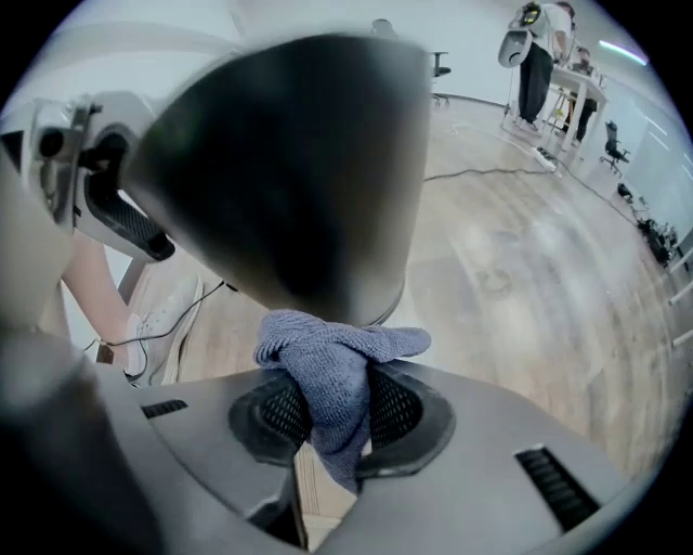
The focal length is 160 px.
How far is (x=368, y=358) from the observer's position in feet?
0.25

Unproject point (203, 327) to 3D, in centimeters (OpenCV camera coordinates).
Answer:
(-30.9, 11.6, 28.4)

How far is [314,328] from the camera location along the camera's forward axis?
7.3 cm

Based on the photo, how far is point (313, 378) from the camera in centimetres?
6.4

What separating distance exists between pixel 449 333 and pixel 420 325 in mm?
44

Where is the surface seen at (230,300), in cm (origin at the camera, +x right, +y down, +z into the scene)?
(-24.3, 5.5, 30.6)

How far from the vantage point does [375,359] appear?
0.253 feet

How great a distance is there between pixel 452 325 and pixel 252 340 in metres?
0.32

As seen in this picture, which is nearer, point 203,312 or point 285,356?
point 285,356

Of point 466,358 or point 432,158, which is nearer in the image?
point 466,358

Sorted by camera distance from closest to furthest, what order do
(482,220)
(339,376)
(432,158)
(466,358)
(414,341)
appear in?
(339,376)
(414,341)
(466,358)
(482,220)
(432,158)

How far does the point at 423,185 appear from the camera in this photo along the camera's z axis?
0.38 meters

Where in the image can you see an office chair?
(613, 138)

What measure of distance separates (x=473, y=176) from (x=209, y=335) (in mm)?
800

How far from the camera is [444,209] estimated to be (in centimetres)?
31.9

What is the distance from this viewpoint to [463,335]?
0.636 ft

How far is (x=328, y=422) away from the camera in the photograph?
6.5 cm

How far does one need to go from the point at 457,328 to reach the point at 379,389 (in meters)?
0.19
